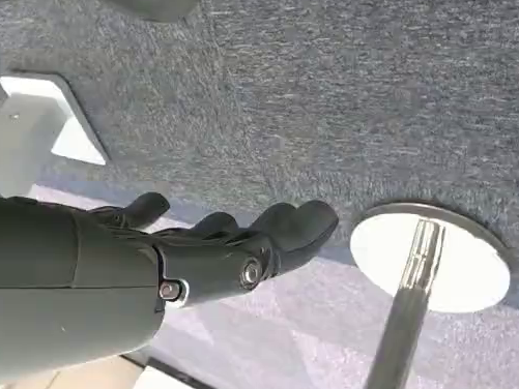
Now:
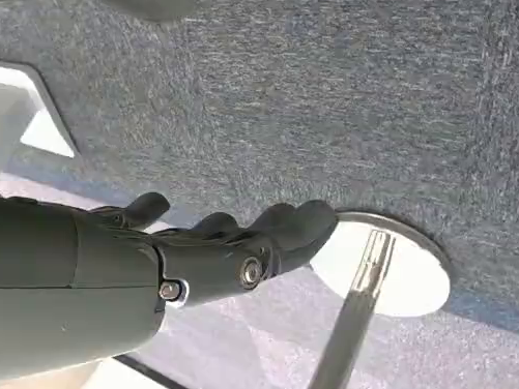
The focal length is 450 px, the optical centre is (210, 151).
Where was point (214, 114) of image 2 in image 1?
[246, 109]
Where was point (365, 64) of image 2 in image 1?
[404, 43]
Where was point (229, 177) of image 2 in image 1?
[264, 174]
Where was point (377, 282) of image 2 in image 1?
[429, 277]
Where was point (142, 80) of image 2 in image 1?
[170, 80]
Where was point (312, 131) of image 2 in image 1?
[350, 120]
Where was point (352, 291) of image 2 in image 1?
[402, 287]
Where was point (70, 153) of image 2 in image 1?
[102, 161]
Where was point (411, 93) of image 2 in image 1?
[457, 70]
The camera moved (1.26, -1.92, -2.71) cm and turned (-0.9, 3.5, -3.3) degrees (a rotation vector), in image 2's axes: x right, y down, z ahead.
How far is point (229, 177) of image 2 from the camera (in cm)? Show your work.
In image 1: (264, 174)
Lens distortion: small
Corrected for the turn = (264, 174) rotated by (0.9, -3.5, 3.3) degrees = (235, 169)
Parallax in y = 169 - 177 = -8 px, too small to triangulate
Depth ≈ 107.4 cm
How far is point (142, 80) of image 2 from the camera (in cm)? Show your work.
In image 1: (170, 80)
Lens distortion: small
Corrected for the turn = (170, 80) rotated by (0.9, -3.5, 3.3) degrees = (146, 69)
Parallax in y = 69 - 80 = -11 px
Pixels from centre = 69 - 151 = -82 px
Depth = (focal length * move down - pixels from centre * move ahead) / parallax = (450 * (-1.92) - (-82) * (-2.71)) / (-11) = (-864 - 222.22) / (-11) = -1086.22 / (-11) = 98.7 cm
